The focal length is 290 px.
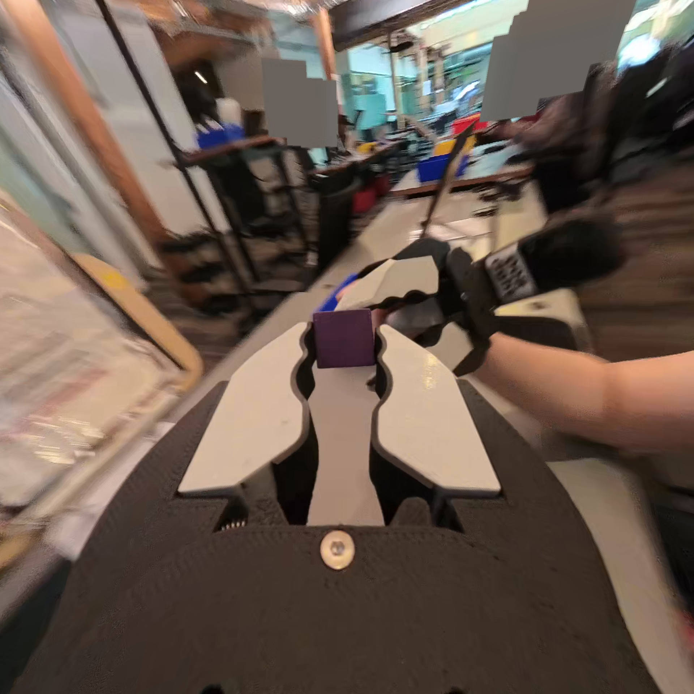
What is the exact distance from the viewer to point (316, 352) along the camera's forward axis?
0.125m

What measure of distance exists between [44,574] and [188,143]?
244.47 inches

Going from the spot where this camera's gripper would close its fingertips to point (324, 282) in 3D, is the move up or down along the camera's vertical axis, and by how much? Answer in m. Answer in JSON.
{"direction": "up", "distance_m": 0.228}

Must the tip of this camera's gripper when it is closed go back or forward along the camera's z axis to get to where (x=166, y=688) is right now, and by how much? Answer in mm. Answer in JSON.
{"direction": "back", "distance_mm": 108}

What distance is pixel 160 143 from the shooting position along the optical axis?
446.4 cm

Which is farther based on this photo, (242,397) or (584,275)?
(584,275)

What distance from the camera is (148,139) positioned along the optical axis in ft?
14.103

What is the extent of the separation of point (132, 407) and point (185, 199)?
5612 mm

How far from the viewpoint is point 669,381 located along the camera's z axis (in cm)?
29.6

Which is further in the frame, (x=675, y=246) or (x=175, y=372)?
(x=675, y=246)

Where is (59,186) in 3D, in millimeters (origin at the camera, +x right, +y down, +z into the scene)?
(-2982, -1665, 3023)

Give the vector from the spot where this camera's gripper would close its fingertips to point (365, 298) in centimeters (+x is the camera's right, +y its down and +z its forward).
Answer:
(1.1, -1.8, 1.4)

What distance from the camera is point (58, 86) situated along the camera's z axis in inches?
78.90

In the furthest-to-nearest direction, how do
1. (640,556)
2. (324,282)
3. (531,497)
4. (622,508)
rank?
(324,282) → (622,508) → (640,556) → (531,497)

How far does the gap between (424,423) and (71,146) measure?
17.118ft

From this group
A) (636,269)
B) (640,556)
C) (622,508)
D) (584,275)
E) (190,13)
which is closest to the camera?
(584,275)

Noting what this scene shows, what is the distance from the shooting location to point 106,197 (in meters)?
3.730

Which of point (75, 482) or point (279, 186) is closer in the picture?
point (75, 482)

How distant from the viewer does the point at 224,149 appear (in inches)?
79.41

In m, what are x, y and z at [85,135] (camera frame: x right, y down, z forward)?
(-1.968, -1.590, 2.188)

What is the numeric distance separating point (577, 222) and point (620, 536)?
0.330 metres

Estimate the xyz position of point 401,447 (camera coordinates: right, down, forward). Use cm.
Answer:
(1.3, 2.5, 7.2)

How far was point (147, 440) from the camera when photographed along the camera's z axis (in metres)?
0.555

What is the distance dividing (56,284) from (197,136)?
2287 mm

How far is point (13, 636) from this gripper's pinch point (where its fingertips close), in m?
0.580

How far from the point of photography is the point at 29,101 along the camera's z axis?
10.237 feet

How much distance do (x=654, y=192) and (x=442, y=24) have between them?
450.0cm
